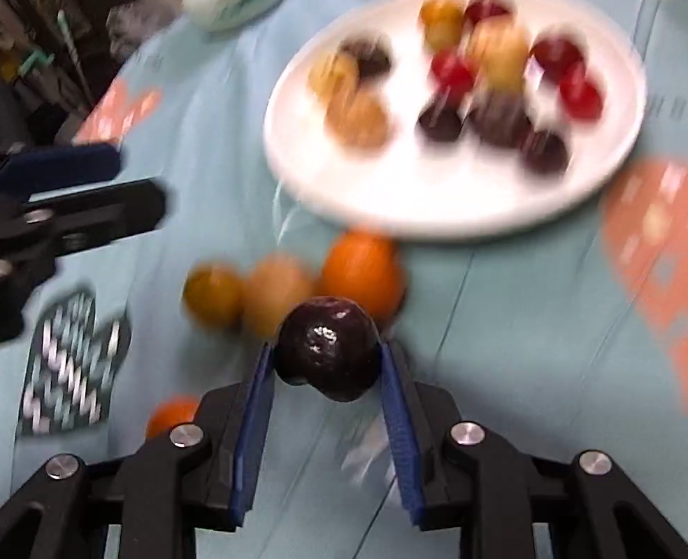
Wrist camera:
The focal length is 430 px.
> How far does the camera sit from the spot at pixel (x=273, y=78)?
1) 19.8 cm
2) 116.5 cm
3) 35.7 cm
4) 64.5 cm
3) 35.7 cm
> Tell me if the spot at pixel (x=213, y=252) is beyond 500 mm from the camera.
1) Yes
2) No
2) No
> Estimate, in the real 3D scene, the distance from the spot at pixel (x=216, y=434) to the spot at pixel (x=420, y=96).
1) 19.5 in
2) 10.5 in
2) 10.5 in
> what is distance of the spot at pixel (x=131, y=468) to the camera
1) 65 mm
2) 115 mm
1) 65 mm
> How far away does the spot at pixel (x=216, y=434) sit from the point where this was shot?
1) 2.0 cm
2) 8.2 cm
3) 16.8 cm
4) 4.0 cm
2) 8.2 cm
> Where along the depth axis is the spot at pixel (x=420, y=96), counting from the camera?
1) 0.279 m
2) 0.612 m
1) 0.279 m
